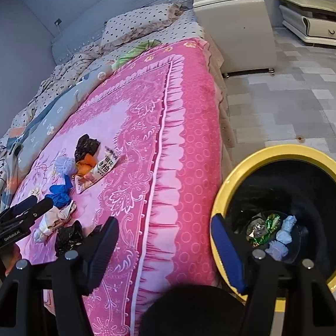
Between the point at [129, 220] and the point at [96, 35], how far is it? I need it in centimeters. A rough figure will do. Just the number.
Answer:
221
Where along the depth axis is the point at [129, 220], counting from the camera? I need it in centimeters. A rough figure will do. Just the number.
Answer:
27
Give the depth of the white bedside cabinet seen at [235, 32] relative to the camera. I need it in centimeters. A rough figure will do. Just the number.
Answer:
83
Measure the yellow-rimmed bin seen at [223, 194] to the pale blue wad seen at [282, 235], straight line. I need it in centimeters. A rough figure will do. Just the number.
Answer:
27
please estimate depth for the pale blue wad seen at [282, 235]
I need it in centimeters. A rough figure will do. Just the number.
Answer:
38
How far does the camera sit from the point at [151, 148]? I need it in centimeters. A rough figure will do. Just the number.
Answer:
34
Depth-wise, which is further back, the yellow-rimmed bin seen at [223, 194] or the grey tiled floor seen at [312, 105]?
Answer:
grey tiled floor
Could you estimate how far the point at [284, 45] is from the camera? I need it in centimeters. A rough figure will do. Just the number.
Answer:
114
